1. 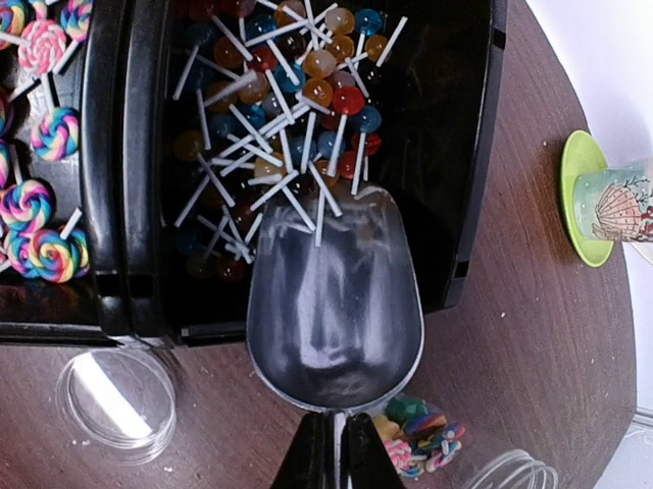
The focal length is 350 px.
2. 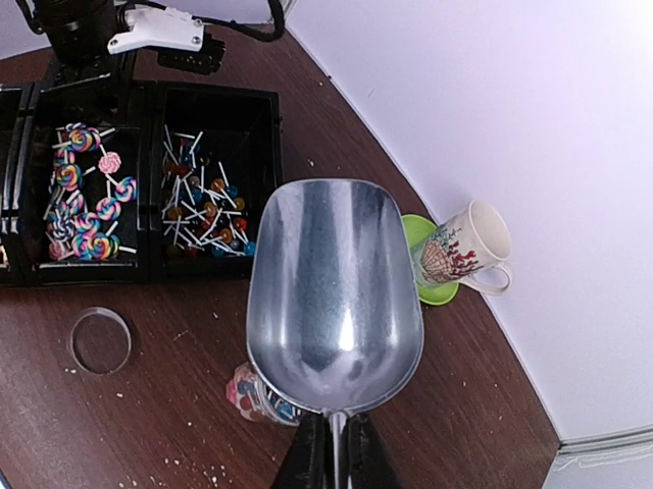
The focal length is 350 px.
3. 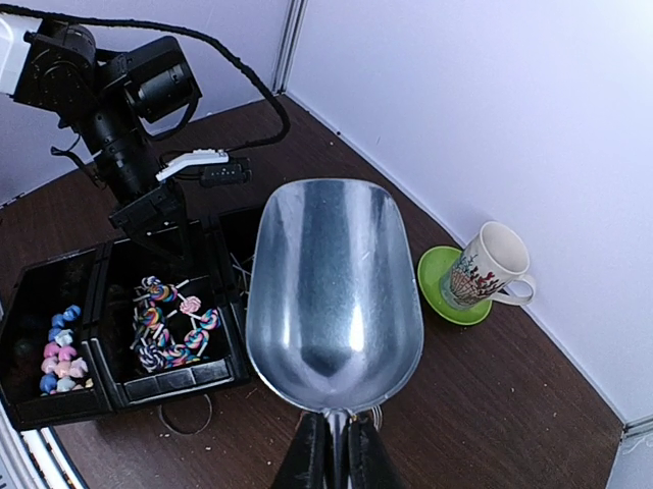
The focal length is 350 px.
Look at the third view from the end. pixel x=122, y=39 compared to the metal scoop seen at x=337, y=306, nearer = pixel x=122, y=39
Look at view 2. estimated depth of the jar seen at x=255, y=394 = 0.25 m
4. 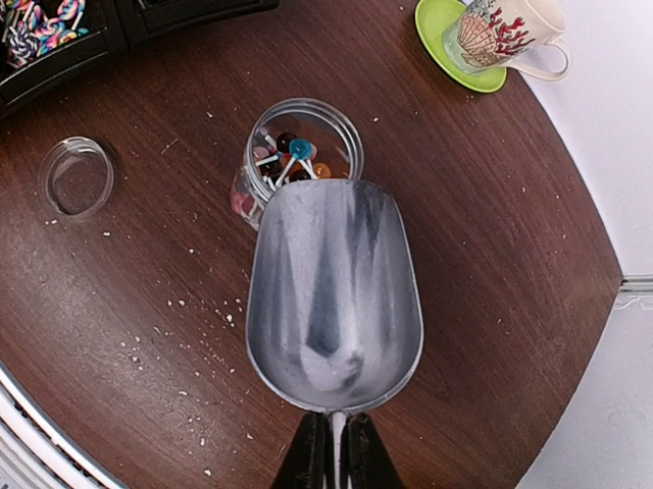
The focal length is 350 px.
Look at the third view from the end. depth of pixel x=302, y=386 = 0.11 m
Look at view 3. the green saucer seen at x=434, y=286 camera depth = 0.56 m
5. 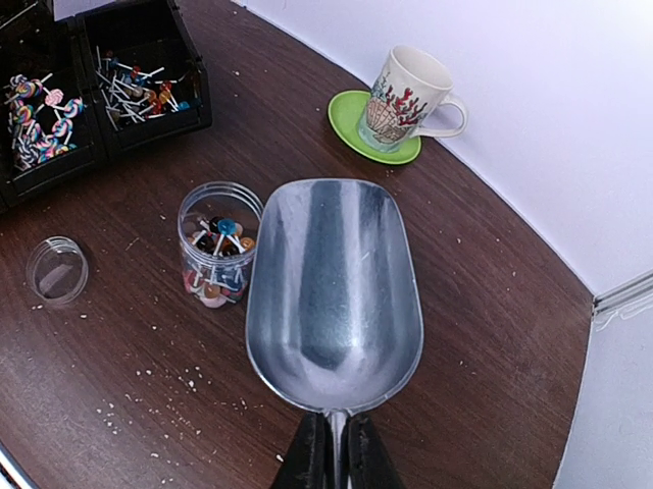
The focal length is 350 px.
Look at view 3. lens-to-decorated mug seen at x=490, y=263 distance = 0.44 m
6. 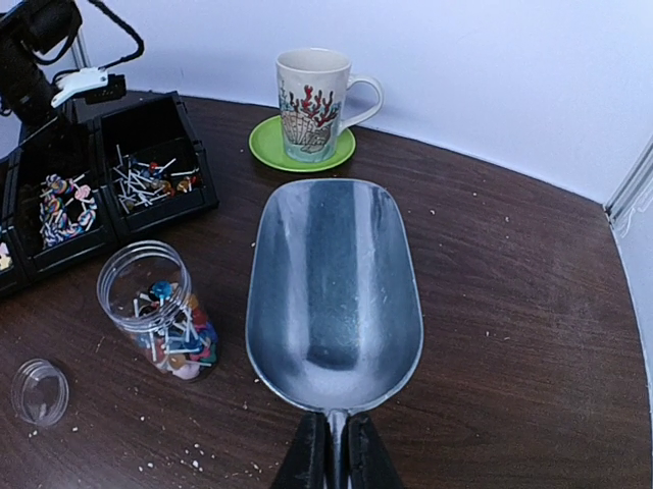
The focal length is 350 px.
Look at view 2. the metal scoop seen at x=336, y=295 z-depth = 0.13 m
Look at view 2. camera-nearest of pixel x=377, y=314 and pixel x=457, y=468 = pixel x=377, y=314
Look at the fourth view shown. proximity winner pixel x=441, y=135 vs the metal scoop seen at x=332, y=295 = the metal scoop seen at x=332, y=295
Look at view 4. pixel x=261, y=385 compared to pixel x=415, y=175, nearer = pixel x=261, y=385
